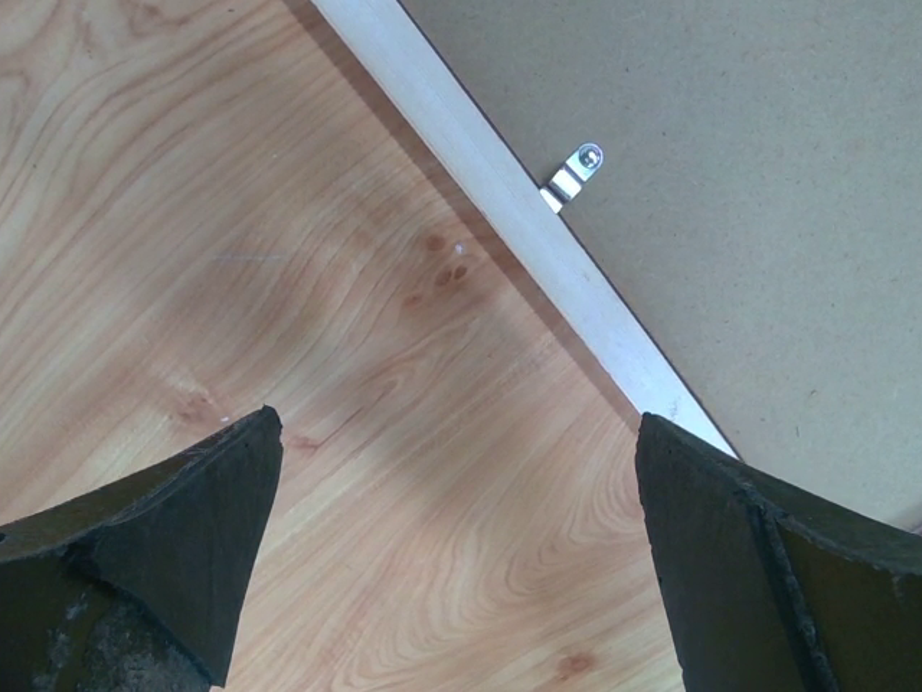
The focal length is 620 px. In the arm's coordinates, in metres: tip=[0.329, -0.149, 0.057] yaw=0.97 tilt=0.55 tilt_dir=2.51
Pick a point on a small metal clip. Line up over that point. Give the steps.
Small metal clip: at (584, 162)
Where the gripper would land: (453, 355)
Error right in the image ≈ 0.035 m
Error up in the image ≈ 0.058 m
Image right, in the arm's axes = (cos(yaw), sin(yaw)) = (cos(0.97), sin(0.97)) = (0.565, 0.825)
Image up, in the arm's axes = (-sin(yaw), cos(yaw)) = (-0.825, 0.565)
Move = error right * image right + error up * image up = 0.035 * (0.565, 0.825) + 0.058 * (-0.825, 0.565) = (-0.028, 0.062) m
New position = tip + move = (0.329, -0.149) + (-0.028, 0.062) = (0.301, -0.087) m
Length of the move = sqrt((-0.028)^2 + 0.062^2) = 0.068 m
Lined up before moving (within 0.02 m)? 0.068 >= 0.02, so no
